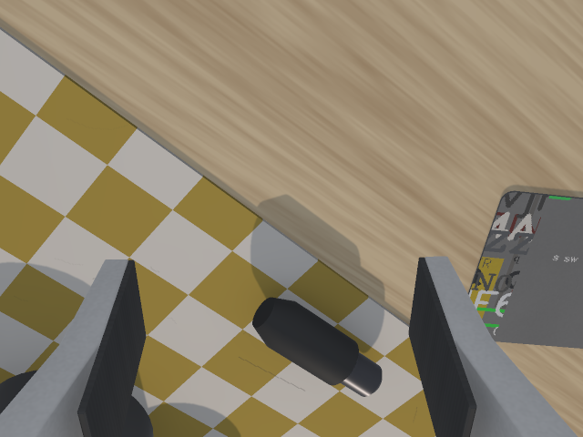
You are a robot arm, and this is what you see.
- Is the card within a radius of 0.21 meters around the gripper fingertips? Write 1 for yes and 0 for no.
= 1
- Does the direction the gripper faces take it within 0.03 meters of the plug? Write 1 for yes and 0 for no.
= 0
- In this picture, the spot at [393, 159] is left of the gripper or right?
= right
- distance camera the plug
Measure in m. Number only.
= 0.180
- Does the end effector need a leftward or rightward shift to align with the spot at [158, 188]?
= left
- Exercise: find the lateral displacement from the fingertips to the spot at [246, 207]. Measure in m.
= 0.008 to the left
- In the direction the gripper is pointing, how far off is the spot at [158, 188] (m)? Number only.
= 0.047
